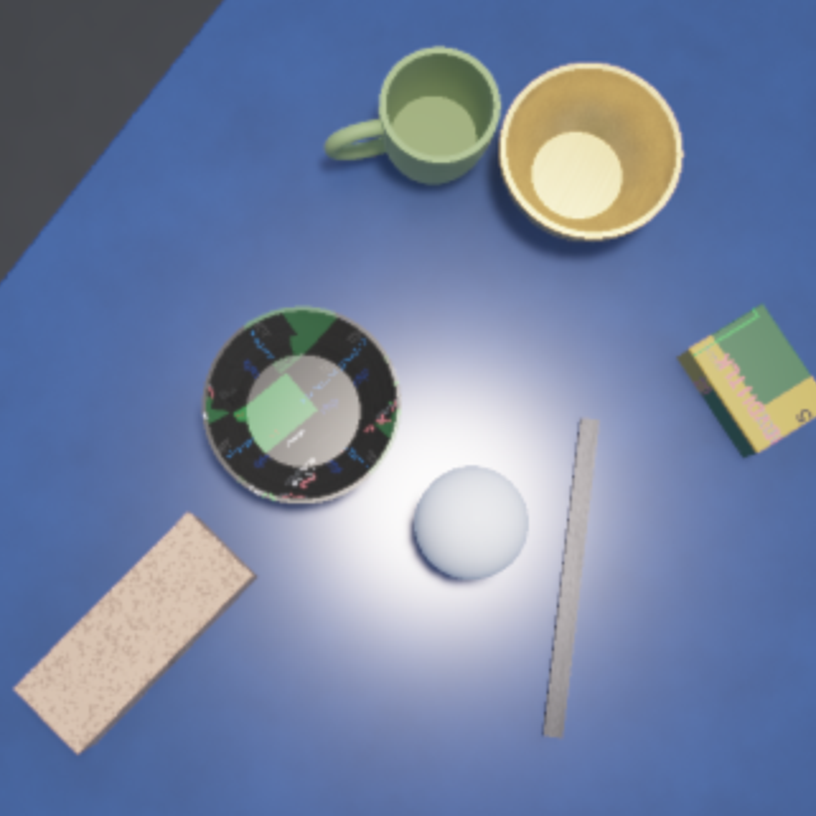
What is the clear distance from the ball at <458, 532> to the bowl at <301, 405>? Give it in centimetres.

2.9

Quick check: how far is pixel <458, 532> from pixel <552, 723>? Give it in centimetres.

13.8

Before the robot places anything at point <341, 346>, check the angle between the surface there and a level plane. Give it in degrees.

50

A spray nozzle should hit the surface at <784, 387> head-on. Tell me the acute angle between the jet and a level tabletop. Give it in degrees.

90

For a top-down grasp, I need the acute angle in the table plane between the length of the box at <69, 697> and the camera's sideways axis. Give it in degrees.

46

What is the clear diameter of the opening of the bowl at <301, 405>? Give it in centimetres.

11.3

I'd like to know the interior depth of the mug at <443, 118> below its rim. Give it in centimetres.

5.4

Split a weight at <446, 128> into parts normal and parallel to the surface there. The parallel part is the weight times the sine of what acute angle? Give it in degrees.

0

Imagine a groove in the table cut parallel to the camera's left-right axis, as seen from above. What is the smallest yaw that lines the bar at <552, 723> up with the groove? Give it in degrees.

82

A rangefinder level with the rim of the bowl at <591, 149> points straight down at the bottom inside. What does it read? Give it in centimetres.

4.7

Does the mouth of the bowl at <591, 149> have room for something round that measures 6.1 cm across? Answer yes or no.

yes

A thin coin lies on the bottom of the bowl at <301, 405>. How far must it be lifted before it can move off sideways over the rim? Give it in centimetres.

2.7

